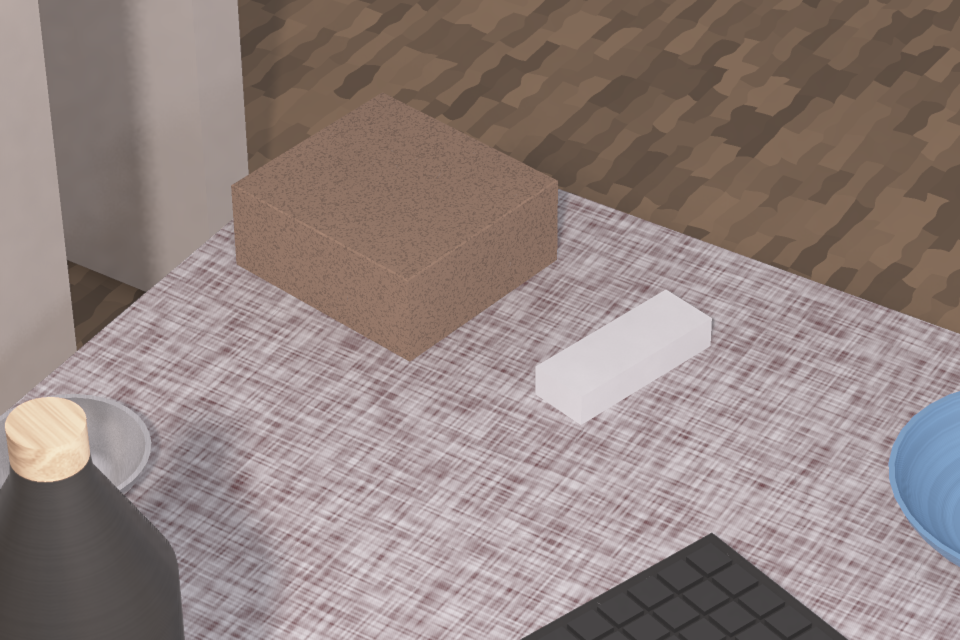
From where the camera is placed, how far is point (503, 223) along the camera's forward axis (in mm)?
1682

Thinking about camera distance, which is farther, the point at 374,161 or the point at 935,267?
the point at 935,267

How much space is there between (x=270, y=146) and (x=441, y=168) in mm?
1333

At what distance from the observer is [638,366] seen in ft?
5.38

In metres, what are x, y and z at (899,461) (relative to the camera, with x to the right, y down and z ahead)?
(0.210, 0.071, 1.553)

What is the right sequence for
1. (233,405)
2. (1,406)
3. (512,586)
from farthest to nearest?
(1,406) → (233,405) → (512,586)

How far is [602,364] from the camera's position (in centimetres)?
163.7

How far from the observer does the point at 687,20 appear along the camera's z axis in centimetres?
320.7

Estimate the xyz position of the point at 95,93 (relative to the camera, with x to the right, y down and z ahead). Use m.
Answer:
(-0.339, -0.200, 2.732)

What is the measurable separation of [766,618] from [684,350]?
21.9 cm

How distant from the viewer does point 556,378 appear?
1628 millimetres

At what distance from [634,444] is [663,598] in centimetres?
13.6

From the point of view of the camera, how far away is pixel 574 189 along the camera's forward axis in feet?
9.75

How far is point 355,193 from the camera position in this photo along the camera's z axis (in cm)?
169.7

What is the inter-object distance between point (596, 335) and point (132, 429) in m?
0.25

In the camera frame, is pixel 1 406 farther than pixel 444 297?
Yes

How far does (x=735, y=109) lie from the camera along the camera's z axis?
3.08 m

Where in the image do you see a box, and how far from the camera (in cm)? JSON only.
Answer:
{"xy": [395, 224], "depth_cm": 167.4}
